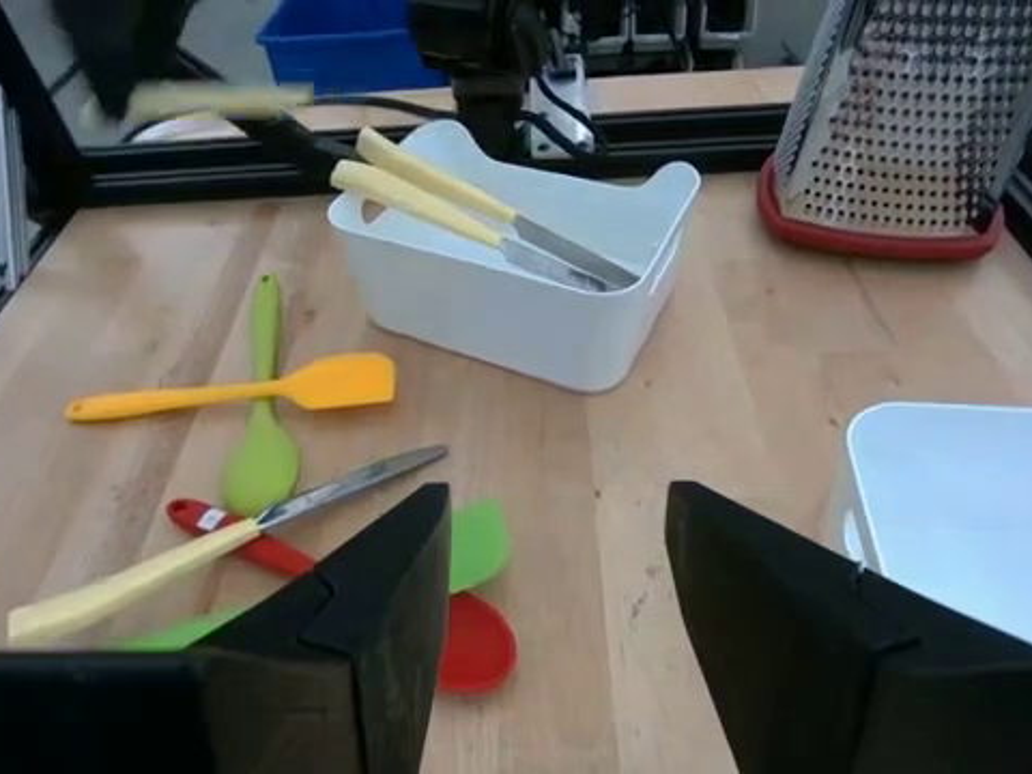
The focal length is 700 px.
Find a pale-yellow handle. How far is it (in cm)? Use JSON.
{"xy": [59, 615], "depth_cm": 29.9}
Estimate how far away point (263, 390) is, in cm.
41.6
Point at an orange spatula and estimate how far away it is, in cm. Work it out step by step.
Pixel: (345, 379)
Edge pixels: (66, 411), (393, 375)
Apparent size = √((393 - 66)² + (411 - 375)²) = 329 px
Physical size ≈ 20.5 cm
Distance from the camera = focal length · physical size / apparent size = 700 · 20.5 / 329 = 43.6 cm
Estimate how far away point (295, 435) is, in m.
0.405
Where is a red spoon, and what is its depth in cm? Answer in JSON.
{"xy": [474, 667], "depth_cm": 29.3}
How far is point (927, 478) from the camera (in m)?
0.304
